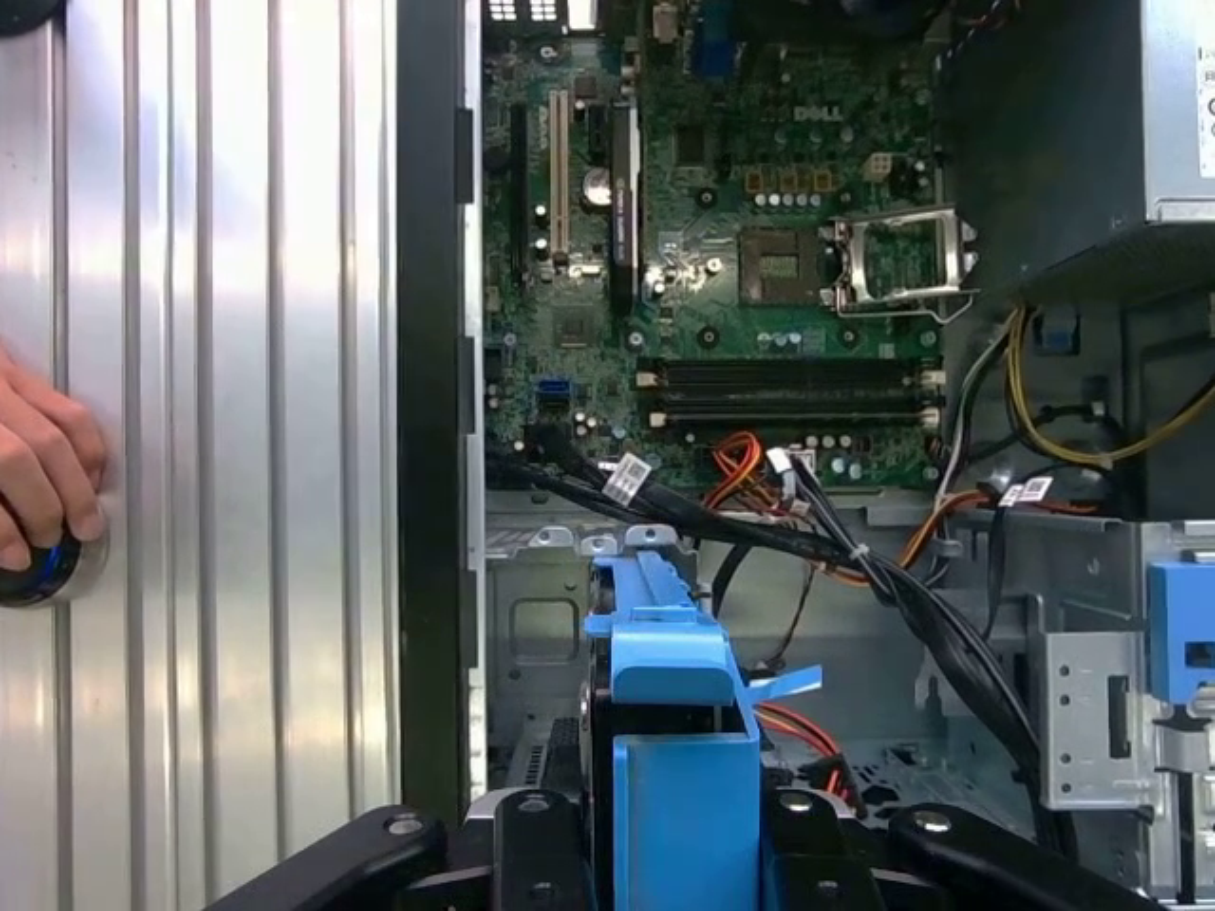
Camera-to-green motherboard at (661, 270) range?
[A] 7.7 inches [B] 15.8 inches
[B] 15.8 inches
